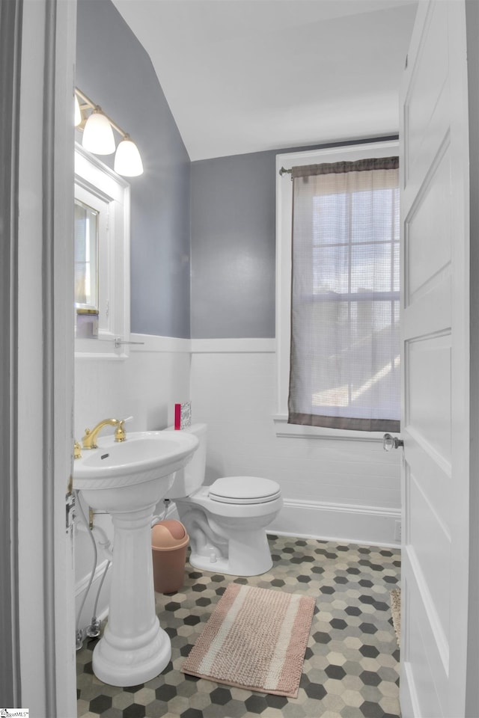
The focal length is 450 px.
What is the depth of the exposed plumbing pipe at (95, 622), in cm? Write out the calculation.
Endpoints: (111, 562), (90, 640)
True span ≈ 33.1 cm
Span in pixels = √((111 - 90)² + (640 - 562)²) = 81 px
Distance = focal length · true span / span in pixels = 450 · 33.1 / 81 = 183.9 cm
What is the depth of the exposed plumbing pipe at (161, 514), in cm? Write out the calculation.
Endpoints: (170, 500), (152, 527)
True span ≈ 17.7 cm
Span in pixels = √((170 - 152)² + (527 - 500)²) = 32 px
Distance = focal length · true span / span in pixels = 450 · 17.7 / 32 = 248.9 cm
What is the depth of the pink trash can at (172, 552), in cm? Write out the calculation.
Endpoints: (170, 519), (170, 594)
True span ≈ 36.2 cm
Span in pixels = 594 - 519 = 75 px
Distance = focal length · true span / span in pixels = 450 · 36.2 / 75 = 217.2 cm
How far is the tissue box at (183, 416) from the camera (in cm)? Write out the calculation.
Endpoints: (182, 403), (182, 429)
True span ≈ 15.2 cm
Span in pixels = 429 - 403 = 26 px
Distance = focal length · true span / span in pixels = 450 · 15.2 / 26 = 263.1 cm
